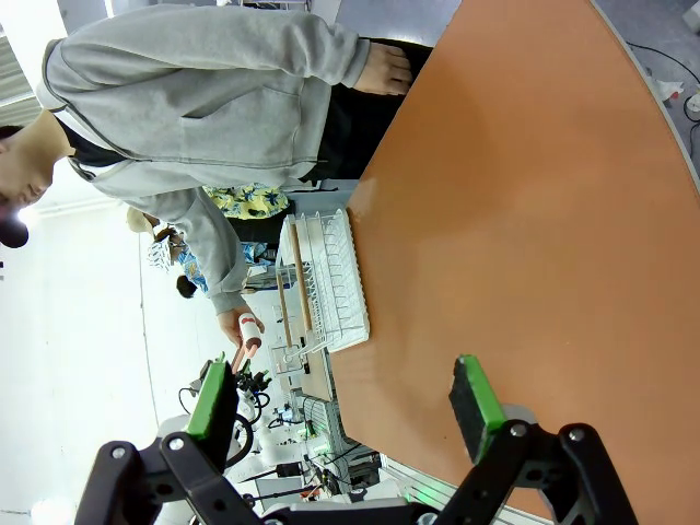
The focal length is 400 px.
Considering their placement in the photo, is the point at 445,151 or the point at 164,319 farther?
the point at 164,319

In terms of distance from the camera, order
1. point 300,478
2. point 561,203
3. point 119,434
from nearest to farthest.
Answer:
point 561,203 < point 300,478 < point 119,434

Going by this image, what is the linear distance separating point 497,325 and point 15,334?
4520 millimetres

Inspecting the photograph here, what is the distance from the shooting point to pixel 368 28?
7.972ft

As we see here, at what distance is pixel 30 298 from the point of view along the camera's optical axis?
318.4 centimetres

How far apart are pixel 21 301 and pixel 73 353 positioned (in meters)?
0.871

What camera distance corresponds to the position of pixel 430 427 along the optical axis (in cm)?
63.2

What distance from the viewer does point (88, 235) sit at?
3.592 m

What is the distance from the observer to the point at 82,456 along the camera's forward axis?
2961 mm

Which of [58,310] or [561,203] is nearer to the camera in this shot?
[561,203]

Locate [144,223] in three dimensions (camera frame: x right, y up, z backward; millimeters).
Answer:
(-1119, 253, -1947)

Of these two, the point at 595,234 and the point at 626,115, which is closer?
the point at 626,115

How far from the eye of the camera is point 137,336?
11.567ft

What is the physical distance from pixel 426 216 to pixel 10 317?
448.0cm

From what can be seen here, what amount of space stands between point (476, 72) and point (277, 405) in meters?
3.223

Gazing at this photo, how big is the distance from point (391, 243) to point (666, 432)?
56.1 cm

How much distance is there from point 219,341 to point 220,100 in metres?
3.521

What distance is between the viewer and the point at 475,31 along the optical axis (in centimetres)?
39.3

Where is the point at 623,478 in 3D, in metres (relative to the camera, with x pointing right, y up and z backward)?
(0.241, -0.184, -0.254)

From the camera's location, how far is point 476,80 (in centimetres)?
41.3

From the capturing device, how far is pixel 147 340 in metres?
3.543

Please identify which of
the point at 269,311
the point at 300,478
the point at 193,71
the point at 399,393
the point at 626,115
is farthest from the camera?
the point at 269,311

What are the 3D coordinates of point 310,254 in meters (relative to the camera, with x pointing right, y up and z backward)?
(-0.093, 0.036, -0.899)
